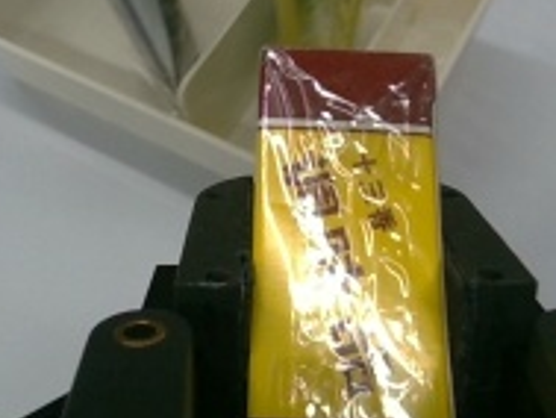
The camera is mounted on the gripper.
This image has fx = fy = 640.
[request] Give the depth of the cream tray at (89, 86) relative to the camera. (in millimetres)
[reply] About 261 millimetres
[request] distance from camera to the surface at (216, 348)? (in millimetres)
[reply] About 79 millimetres
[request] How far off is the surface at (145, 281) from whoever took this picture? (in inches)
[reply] About 10.9 inches
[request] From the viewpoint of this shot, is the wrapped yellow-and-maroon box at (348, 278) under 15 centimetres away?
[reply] Yep
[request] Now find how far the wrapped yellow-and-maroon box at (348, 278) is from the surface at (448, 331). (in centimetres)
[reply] About 1.4 centimetres
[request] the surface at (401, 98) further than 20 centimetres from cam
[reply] Nope
